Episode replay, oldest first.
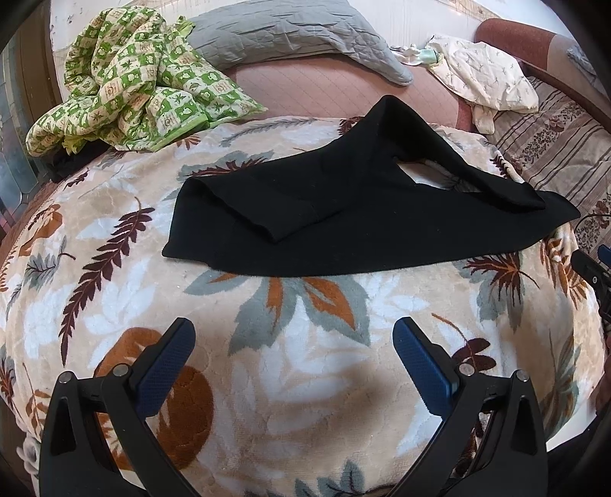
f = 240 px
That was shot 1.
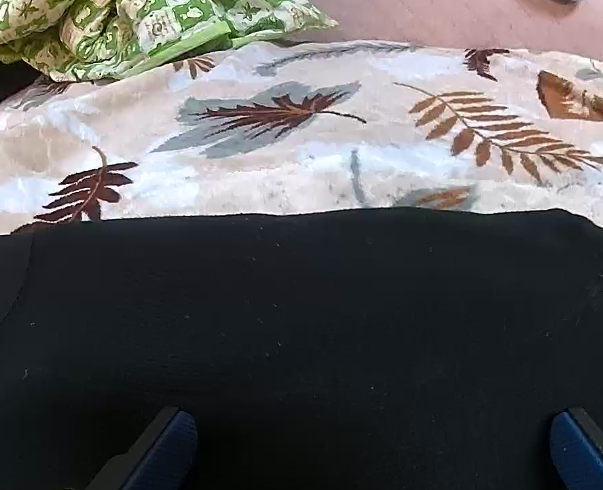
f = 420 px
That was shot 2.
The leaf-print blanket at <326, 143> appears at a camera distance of 25.6 cm.
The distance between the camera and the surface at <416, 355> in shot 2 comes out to 11.7 cm.
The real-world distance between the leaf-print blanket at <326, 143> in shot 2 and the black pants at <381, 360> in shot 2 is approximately 17.0 cm.
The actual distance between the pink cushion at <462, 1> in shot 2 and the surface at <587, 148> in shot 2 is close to 36.2 cm.
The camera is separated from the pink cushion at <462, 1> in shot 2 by 50.0 cm.
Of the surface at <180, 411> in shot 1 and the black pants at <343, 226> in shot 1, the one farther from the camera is the black pants at <343, 226> in shot 1.
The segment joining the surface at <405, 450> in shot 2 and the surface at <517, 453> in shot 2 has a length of 3.1 cm.
